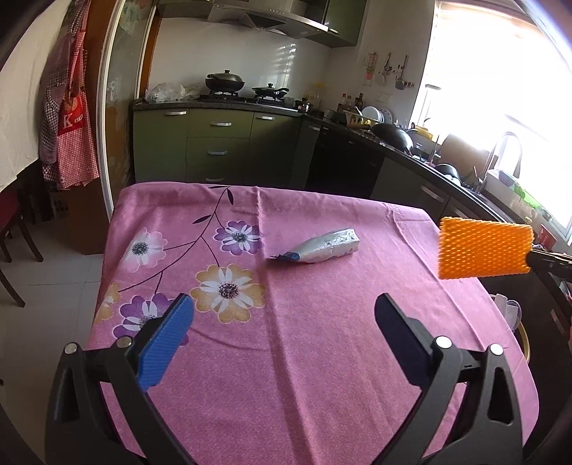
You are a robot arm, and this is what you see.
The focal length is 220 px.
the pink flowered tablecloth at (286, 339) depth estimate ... 17.3 centimeters.
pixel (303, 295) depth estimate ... 21.8 centimeters.
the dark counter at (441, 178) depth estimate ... 69.7 centimeters.
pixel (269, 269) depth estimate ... 23.9 centimeters.
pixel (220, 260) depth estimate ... 23.5 centimeters.
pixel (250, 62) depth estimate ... 150.2 centimeters.
